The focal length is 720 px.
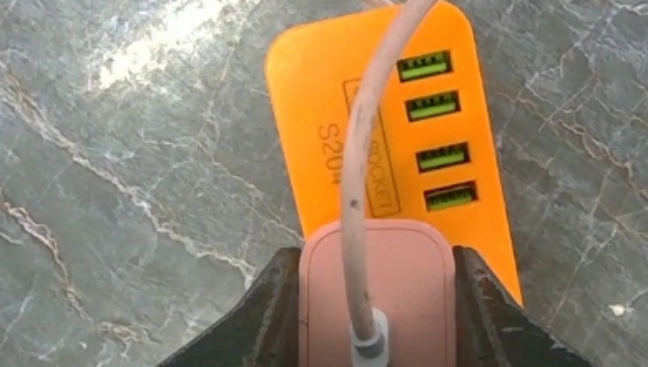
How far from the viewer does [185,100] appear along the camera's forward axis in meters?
0.197

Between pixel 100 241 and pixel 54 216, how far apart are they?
0.014m

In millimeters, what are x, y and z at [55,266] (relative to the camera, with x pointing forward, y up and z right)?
(206, -23, -74)

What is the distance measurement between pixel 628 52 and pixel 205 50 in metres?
0.116

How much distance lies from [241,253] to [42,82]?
0.070 metres

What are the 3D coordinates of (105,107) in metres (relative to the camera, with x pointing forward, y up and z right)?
(0.197, 0.020, -0.058)

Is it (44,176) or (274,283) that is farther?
(44,176)

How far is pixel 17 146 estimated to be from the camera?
0.655 ft

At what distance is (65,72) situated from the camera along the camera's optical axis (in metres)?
0.196

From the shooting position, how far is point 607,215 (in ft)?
0.659

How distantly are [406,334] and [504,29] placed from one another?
99mm

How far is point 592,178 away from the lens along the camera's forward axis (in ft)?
0.653

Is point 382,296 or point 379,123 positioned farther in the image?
point 379,123

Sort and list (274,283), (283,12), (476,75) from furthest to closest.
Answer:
1. (283,12)
2. (476,75)
3. (274,283)

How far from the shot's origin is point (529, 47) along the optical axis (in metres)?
0.193

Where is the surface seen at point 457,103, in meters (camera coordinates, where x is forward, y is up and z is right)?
(0.165, 0.019, 0.031)

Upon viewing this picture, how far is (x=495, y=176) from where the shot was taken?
0.167m

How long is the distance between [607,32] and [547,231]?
5.8 cm

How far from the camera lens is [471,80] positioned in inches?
6.41

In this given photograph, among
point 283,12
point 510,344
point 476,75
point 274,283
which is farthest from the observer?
point 283,12

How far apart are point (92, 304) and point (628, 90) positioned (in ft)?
0.531

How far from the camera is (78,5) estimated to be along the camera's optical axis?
0.633 ft
